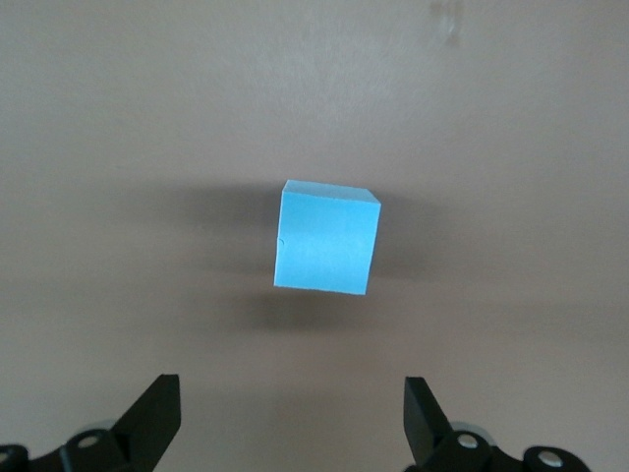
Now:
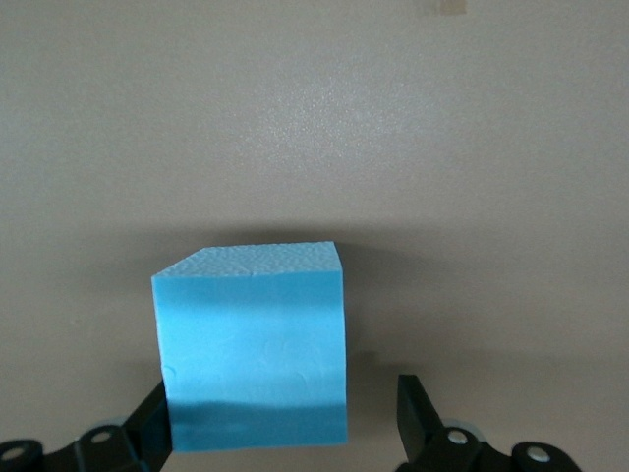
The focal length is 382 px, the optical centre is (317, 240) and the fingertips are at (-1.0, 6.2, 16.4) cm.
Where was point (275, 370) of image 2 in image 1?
[335, 249]
